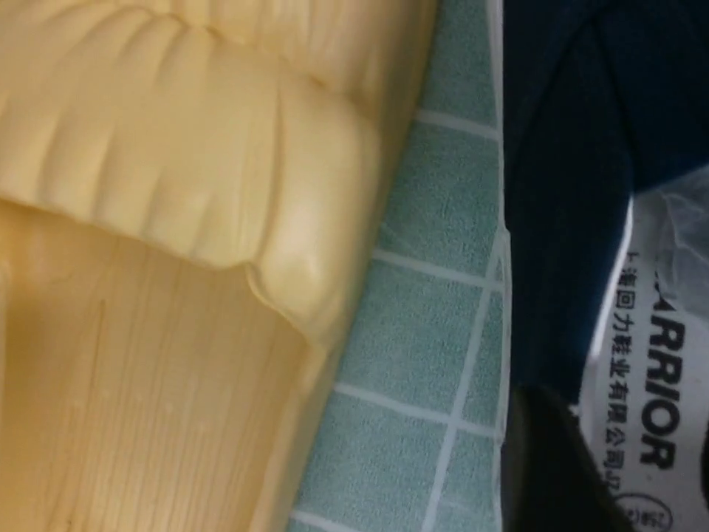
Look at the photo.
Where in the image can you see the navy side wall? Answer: (562, 222)
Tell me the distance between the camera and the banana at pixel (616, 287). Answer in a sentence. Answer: I can't answer that: there isn't a banana in the photo.
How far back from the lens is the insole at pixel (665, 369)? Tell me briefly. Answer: I'd estimate 17.7 cm.
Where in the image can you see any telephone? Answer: I can't spot any telephone.
